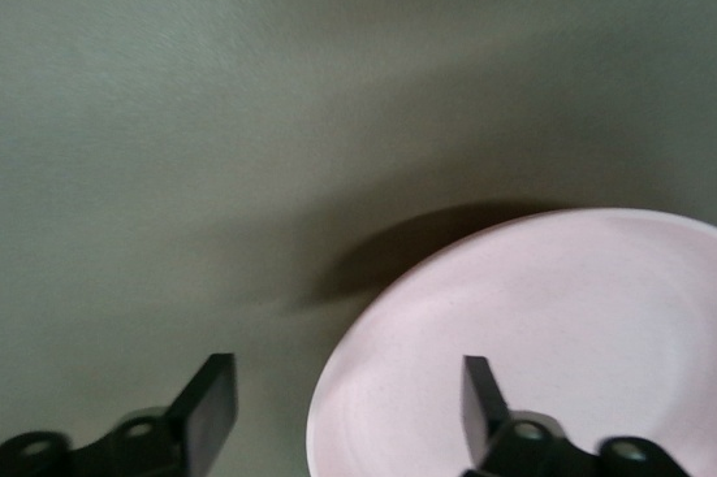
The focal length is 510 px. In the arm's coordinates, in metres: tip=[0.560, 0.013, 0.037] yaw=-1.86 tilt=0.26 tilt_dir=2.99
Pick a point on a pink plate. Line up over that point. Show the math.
Pink plate: at (618, 321)
Spot straight below the gripper: (348, 348)
Error right in the picture ≈ 0.113 m
Error up in the picture ≈ -0.005 m (measured parallel to the ground, though from here the point appears above the landing spot)
Picture right, in the arm's axes = (cos(yaw), sin(yaw)) = (cos(-1.86), sin(-1.86)) = (-0.285, -0.958)
Picture up, in the arm's axes = (-sin(yaw), cos(yaw)) = (0.958, -0.285)
Move = error right × picture right + error up × picture up = 0.113 × (-0.285, -0.958) + (-0.005) × (0.958, -0.285) = (-0.037, -0.107) m
Target = tip + move = (0.560, 0.013) + (-0.037, -0.107) = (0.523, -0.094) m
Length of the move = √((-0.037)² + (-0.107)²) = 0.113 m
Lined up before the move (within 0.02 m)? 0.113 ≥ 0.02, so no
